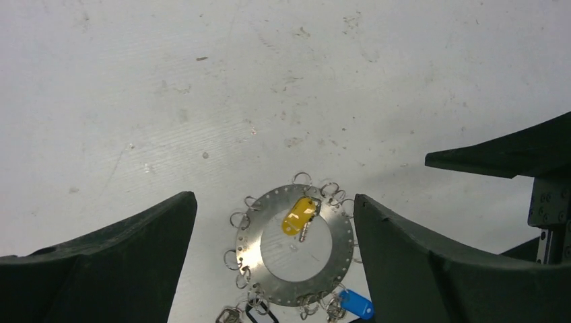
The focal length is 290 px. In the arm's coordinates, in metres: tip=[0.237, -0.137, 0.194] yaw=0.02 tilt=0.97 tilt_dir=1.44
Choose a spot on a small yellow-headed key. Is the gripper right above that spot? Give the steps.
Small yellow-headed key: pixel (304, 208)
Going straight down, the gripper lands at: (245, 190)
Offset right in the image ~ 0.067 m
Offset up in the image ~ -0.021 m
Image right, in the arm's axes = (cos(yaw), sin(yaw)) = (cos(0.02), sin(0.02)) = (1.000, 0.020)
Image up, in the arm's axes = (-sin(yaw), cos(yaw)) = (-0.020, 1.000)
Move = offset right * image right + offset up * image up = 0.067 * (1.000, 0.020) + (-0.021) * (-0.020, 1.000) = (0.067, -0.020) m
Goal = tip + move = (0.237, -0.137) + (0.067, -0.020) = (0.304, -0.157) m
Length of the move = sqrt(0.067**2 + (-0.020)**2) = 0.070 m
Lined up (within 0.02 m)? 0.070 >= 0.02, so no
